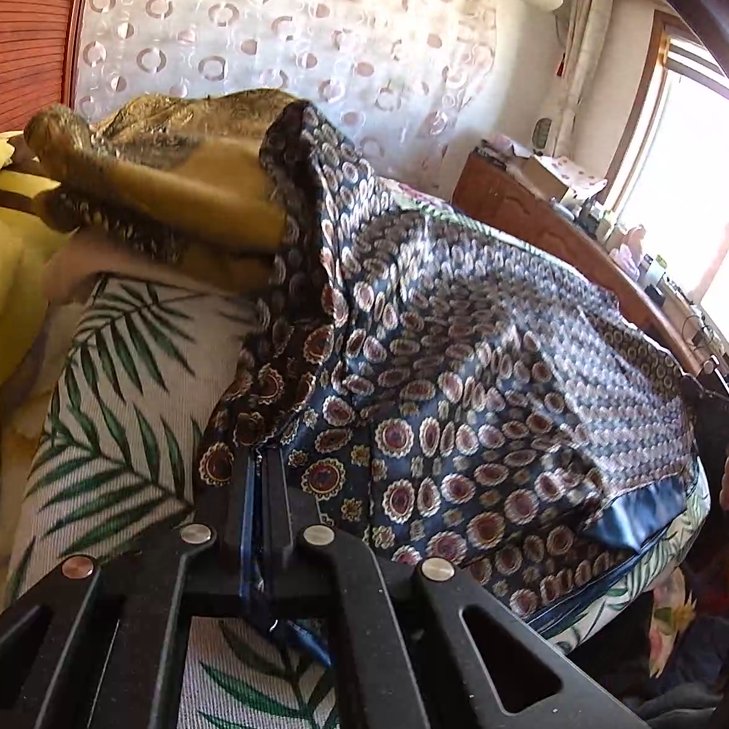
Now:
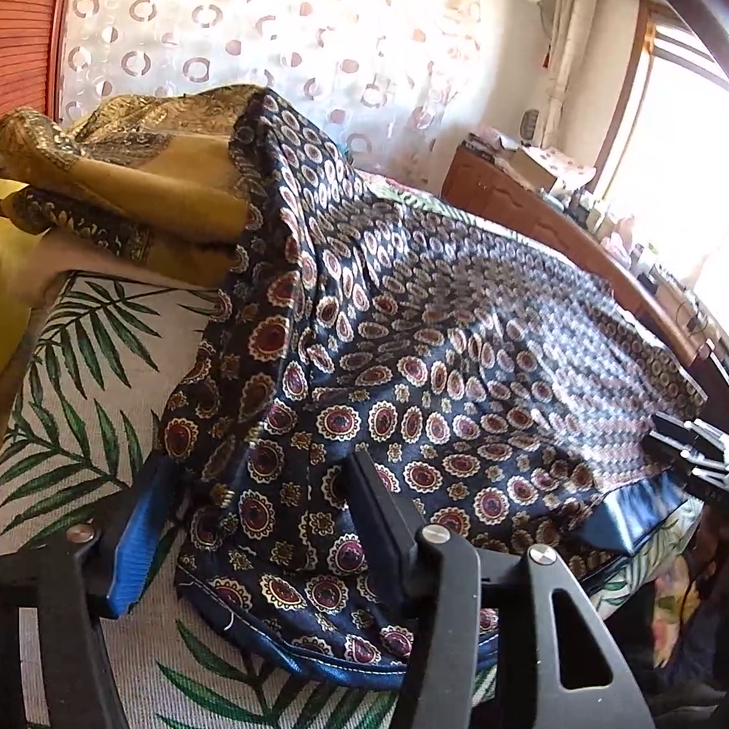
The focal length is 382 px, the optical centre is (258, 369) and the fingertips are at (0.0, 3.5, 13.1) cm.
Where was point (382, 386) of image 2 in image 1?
[428, 401]
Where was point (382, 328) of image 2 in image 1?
[413, 344]
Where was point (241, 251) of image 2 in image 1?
[279, 264]
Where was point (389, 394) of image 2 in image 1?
[433, 409]
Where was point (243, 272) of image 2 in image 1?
[280, 284]
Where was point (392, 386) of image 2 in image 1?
[436, 402]
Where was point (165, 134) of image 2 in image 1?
[194, 137]
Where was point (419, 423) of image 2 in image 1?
[452, 437]
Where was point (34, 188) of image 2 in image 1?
[67, 188]
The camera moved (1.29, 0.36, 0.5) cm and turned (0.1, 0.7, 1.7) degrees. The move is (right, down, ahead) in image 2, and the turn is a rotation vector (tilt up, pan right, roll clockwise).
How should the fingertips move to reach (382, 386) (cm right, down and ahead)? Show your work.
Match in image 1: (428, 401)
Lens distortion: too large to triangulate
Depth by eye: about 13.7 cm
Right of the camera: about 4.6 cm
Down from the camera: about 0.6 cm
From the fingertips = (right, down, depth) - fingertips = (4.6, 0.6, 13.7) - (0.0, 3.5, 13.1) = (4.6, -2.9, 0.6) cm
Between the fingers? no
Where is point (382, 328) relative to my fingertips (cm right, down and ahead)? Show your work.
Match in image 1: (413, 344)
Lens distortion: too large to triangulate
Depth by eye: about 17.9 cm
Right of the camera: about 6.1 cm
Down from the camera: about -2.0 cm
From the fingertips = (right, down, depth) - fingertips = (6.1, -2.0, 17.9) - (0.0, 3.5, 13.1) = (6.1, -5.5, 4.8) cm
Between the fingers? no
